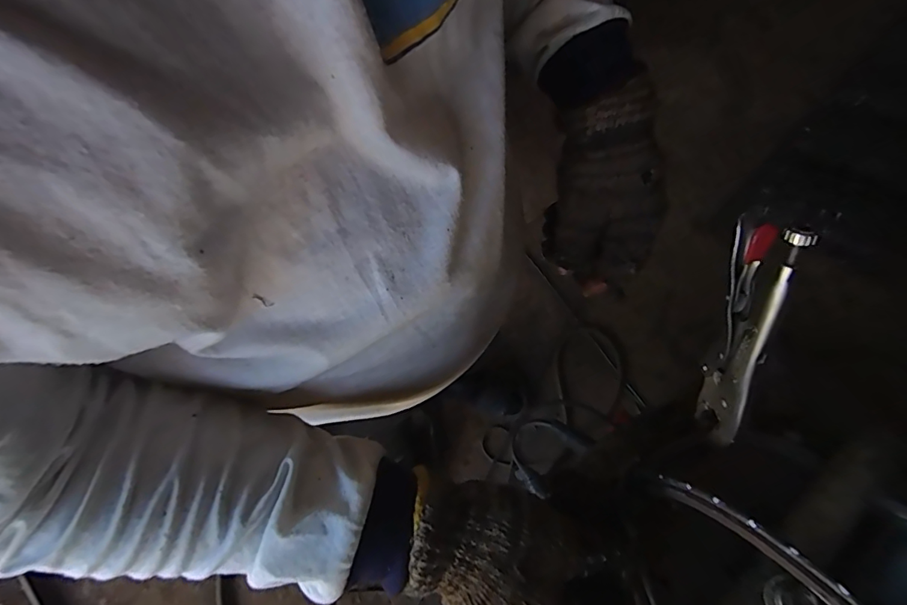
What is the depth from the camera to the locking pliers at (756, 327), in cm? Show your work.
Opposite edges: (795, 227), (708, 437)
True size parallel to the image plane: about 14.7 cm
Apparent size = sqrt((795 - 708)^2 + (437 - 227)^2) = 227 px
Focal length: about 480 px
Distance from the camera = focal length * true size / apparent size = 480 * 14.7 / 227 = 31.1 cm
